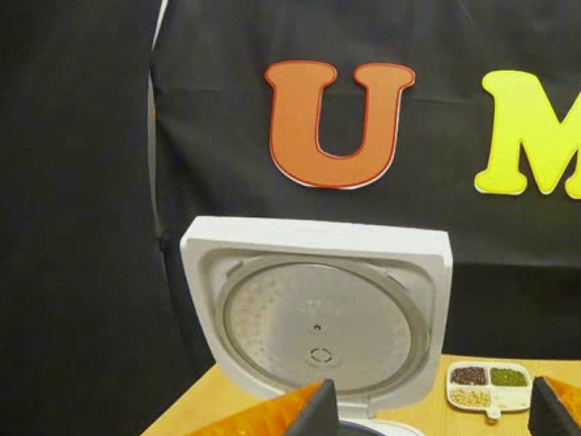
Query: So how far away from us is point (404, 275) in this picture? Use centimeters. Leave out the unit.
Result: 31.8
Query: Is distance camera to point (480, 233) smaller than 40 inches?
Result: yes
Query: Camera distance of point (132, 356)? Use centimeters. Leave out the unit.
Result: 90.8
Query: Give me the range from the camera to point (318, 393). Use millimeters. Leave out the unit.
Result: 139
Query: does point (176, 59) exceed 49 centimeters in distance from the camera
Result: yes
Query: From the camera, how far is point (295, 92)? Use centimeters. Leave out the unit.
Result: 86.8
